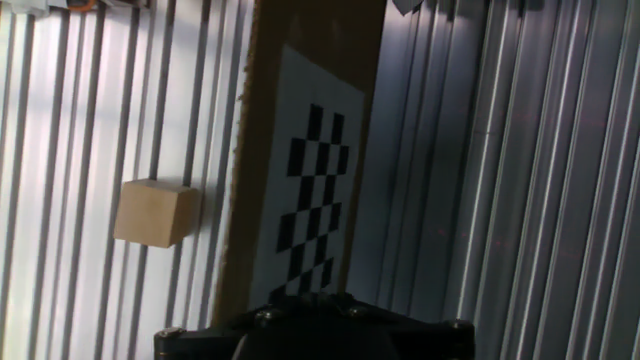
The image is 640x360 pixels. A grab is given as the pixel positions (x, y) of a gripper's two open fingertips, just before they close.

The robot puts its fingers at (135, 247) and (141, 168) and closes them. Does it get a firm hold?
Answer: Yes

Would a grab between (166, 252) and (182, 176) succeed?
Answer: Yes

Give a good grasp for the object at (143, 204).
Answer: [[133, 178], [183, 242]]

